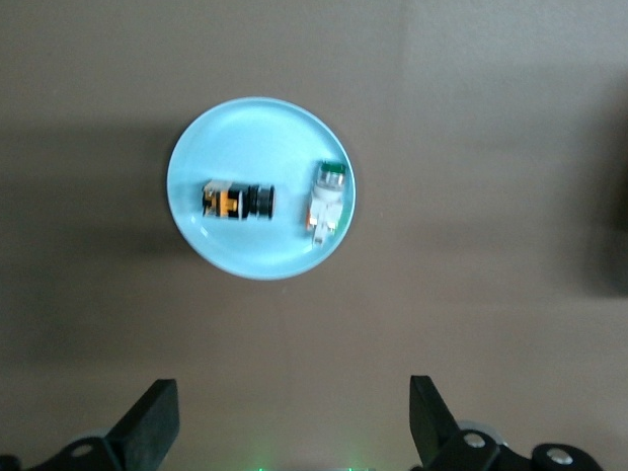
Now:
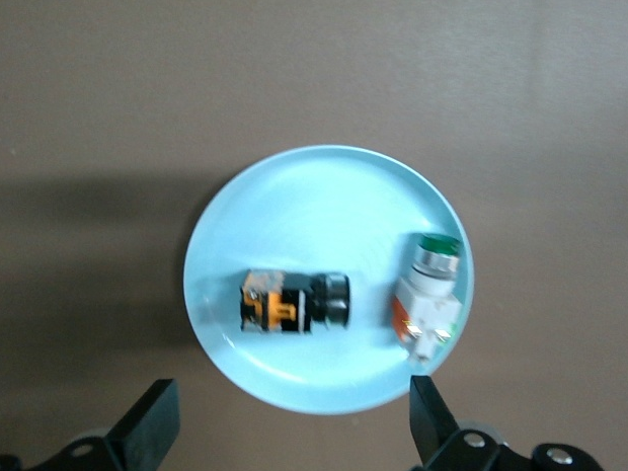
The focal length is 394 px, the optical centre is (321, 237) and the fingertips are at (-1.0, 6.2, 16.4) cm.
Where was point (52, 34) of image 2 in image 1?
[78, 12]
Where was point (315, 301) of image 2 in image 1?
[250, 199]
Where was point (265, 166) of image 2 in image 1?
[221, 109]
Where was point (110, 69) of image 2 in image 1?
[116, 39]
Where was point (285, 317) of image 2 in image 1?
[230, 209]
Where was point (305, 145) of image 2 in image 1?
[247, 96]
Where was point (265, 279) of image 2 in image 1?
[220, 184]
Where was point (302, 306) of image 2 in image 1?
[241, 202]
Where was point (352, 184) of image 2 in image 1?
[279, 125]
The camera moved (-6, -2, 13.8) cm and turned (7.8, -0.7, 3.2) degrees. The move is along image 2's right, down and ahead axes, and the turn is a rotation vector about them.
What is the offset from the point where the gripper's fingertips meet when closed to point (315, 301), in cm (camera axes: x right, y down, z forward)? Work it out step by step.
Same point in image 1: (250, 199)
Lens distortion: small
Without the rotation = (250, 199) rotated by (-7.8, 0.7, -3.2) degrees = (255, 257)
Disparity in x = 255 - 315 = -60 px
Pixels from centre = 255 - 321 = -66 px
Depth = (focal length * move right - pixels from centre * move ahead) / disparity = (394 * (-6) - (-66) * 13.8) / (-60) = (-2364 - (-910.8)) / (-60) = -1453.2 / (-60) = 24.2 cm
Right of the camera = (x - centre x) * depth / focal length = (315 - 321) * 24.2 / 394 = -0.4 cm
Down from the camera = (y - centre y) * depth / focal length = (301 - 237) * 24.2 / 394 = 3.9 cm
Offset = (right, down, depth) - fingertips = (-0.4, 3.9, 24.2) - (-1.0, 6.2, 16.4) = (0.6, -2.3, 7.8) cm
Between the fingers? no
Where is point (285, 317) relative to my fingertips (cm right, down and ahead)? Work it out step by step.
Same point in image 1: (230, 209)
Lens distortion: small
Without the rotation = (230, 209) rotated by (-7.8, 0.7, -3.2) degrees = (235, 268)
Disparity in x = 235 - 285 = -50 px
Pixels from centre = 235 - 321 = -86 px
Depth = (focal length * move right - pixels from centre * move ahead) / disparity = (394 * (-6) - (-86) * 13.8) / (-50) = (-2364 - (-1186.8)) / (-50) = -1177.2 / (-50) = 23.5 cm
Right of the camera = (x - centre x) * depth / focal length = (285 - 321) * 23.5 / 394 = -2.1 cm
Down from the camera = (y - centre y) * depth / focal length = (317 - 237) * 23.5 / 394 = 4.8 cm
Offset = (right, down, depth) - fingertips = (-2.1, 4.8, 23.5) - (-1.0, 6.2, 16.4) = (-1.1, -1.4, 7.1) cm
Between the fingers? no
